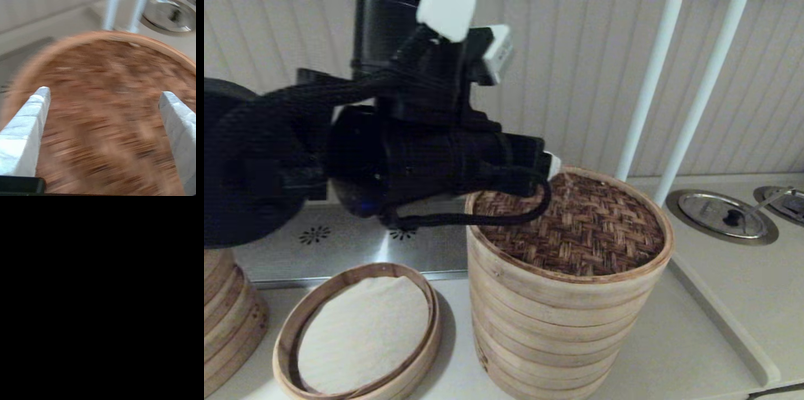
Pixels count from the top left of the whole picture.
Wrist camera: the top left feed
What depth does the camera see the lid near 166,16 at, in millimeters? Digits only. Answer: 806
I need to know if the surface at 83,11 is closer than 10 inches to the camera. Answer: no
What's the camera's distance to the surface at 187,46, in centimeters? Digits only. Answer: 71.2
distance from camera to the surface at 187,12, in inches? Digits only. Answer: 32.6
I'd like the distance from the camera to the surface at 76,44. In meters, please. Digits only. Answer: 0.219
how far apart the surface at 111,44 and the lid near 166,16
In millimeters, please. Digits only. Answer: 707
